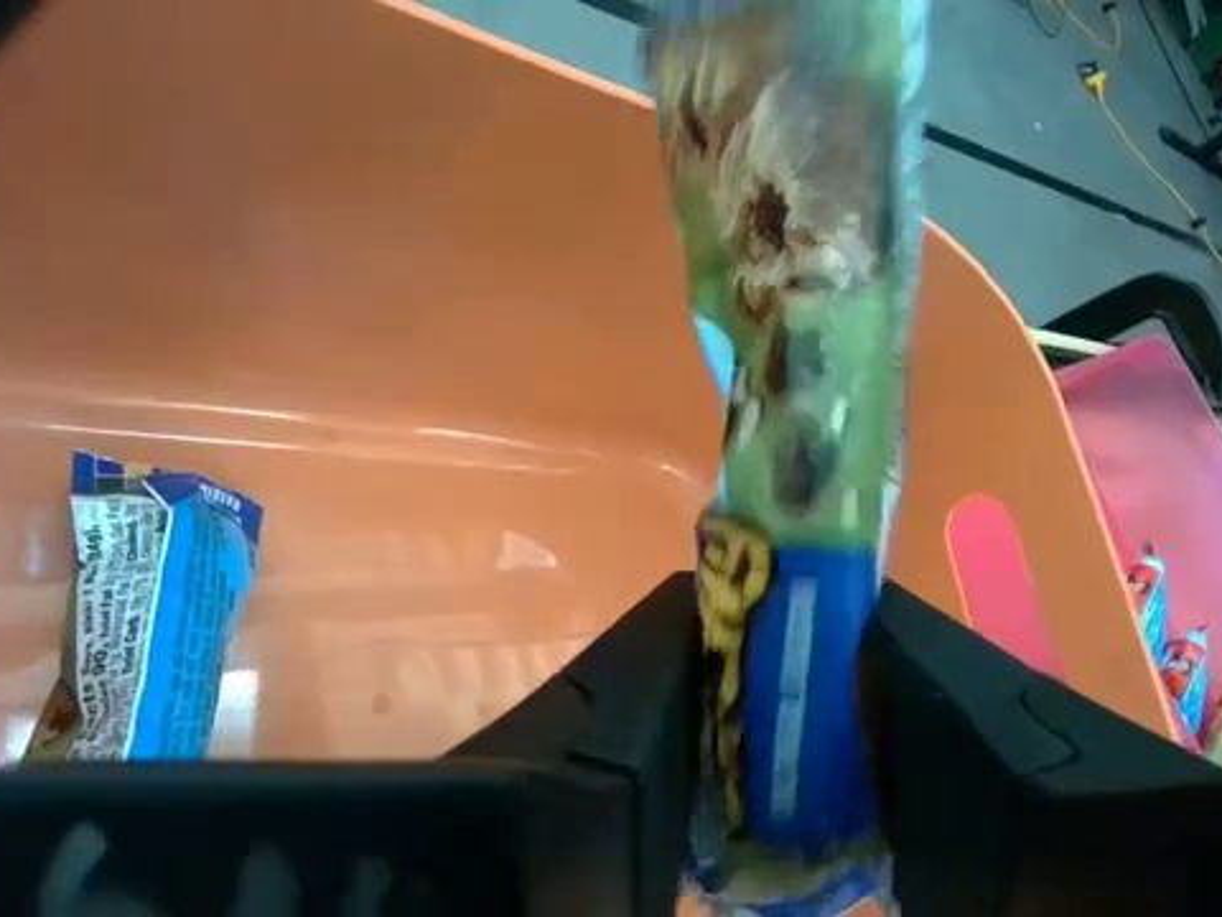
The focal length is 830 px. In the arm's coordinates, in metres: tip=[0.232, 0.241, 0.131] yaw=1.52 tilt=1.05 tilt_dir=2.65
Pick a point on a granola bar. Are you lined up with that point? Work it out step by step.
Granola bar: pixel (787, 334)
Where the gripper would land if lowered vertically: (434, 767)
Error right in the image: about -0.028 m (measured in the arm's xy plane; from this camera angle, the point appears right of the landing spot)
Error up in the image: about 0.010 m
Image right, in the arm's axes = (cos(yaw), sin(yaw)) = (cos(1.52), sin(1.52)) = (0.051, 0.999)
Image up, in the arm's axes = (-sin(yaw), cos(yaw)) = (-0.999, 0.051)
Move = error right * image right + error up * image up = -0.028 * (0.051, 0.999) + 0.010 * (-0.999, 0.051) = (-0.011, -0.027) m
Target = tip + move = (0.232, 0.241) + (-0.011, -0.027) = (0.221, 0.214) m
Length of the move = sqrt((-0.011)^2 + (-0.027)^2) = 0.029 m
Lined up (within 0.02 m)? 0.029 >= 0.02, so no
